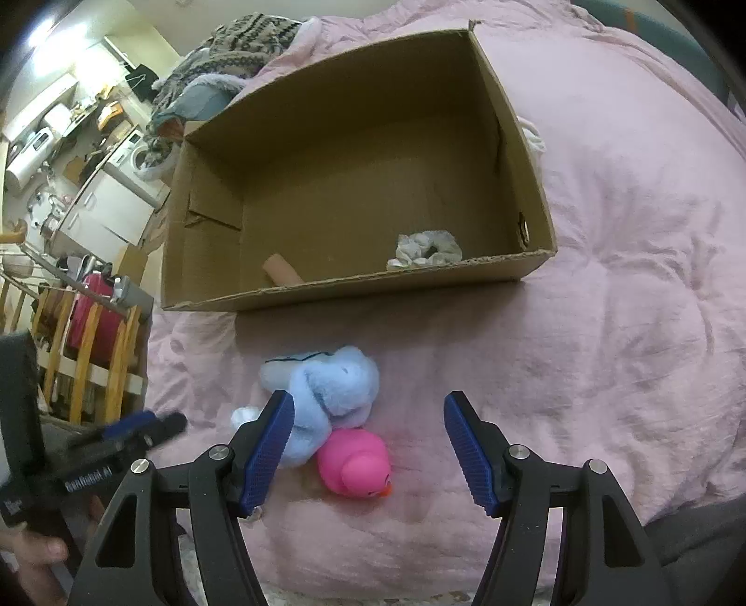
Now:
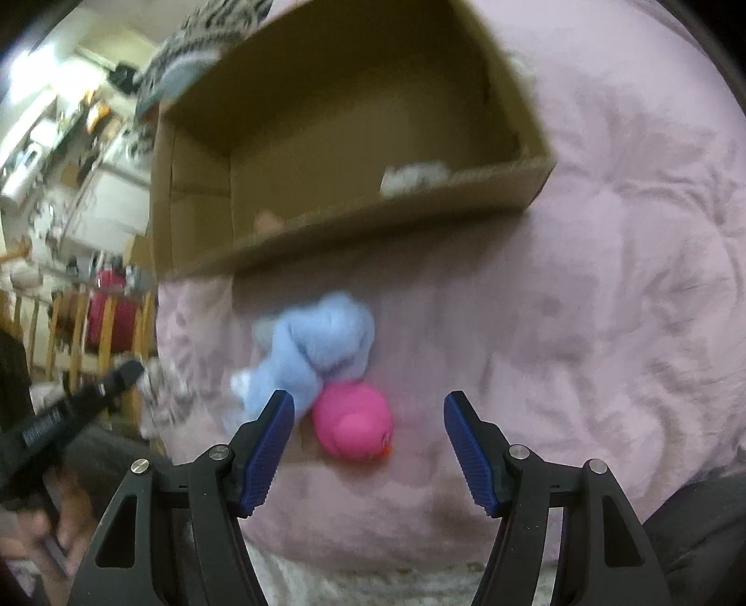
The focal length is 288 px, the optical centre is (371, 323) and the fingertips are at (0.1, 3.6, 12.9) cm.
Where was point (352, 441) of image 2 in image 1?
[357, 479]
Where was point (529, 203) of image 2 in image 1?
[526, 275]
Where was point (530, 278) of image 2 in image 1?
[521, 343]
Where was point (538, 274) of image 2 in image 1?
[529, 340]
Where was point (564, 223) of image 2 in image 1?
[555, 293]
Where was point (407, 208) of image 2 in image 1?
[417, 278]
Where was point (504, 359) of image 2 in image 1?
[494, 413]
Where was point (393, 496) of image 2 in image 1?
[391, 530]
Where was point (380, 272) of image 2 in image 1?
[386, 328]
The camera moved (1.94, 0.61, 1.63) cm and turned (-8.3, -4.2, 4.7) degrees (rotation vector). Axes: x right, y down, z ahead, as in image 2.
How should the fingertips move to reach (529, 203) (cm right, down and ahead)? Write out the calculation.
Same point in image 1: (526, 275)
Lens distortion: too large to triangulate
Depth: about 14.6 cm
Right of the camera: about 9.8 cm
Down from the camera: about -7.4 cm
Offset = (right, down, depth) - fingertips = (9.8, -7.4, 14.6) - (0.1, 3.6, 12.9) = (9.7, -11.0, 1.7) cm
Between the fingers? no
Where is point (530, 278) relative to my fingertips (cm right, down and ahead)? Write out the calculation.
Same point in image 1: (521, 343)
Lens distortion: noticeable, but triangulation still works here
With the camera's turn undone = (521, 343) rotated by (8.3, 4.2, -4.7) degrees = (549, 287)
Shift in x = 549 - 530 = 19 px
Pixels from centre = 549 - 371 = 178 px
Depth = (focal length * move right - pixels from centre * move ahead) / shift = (288 * 1.94 - 178 * 1.63) / 19 = (558.72 - 290.14) / 19 = 268.58 / 19 = 14.1 cm
Right of the camera: about 8.8 cm
Down from the camera: about -2.5 cm
Offset = (right, down, depth) - fingertips = (8.8, -2.5, 14.1) - (0.1, 3.6, 12.9) = (8.7, -6.1, 1.2) cm
Between the fingers? no
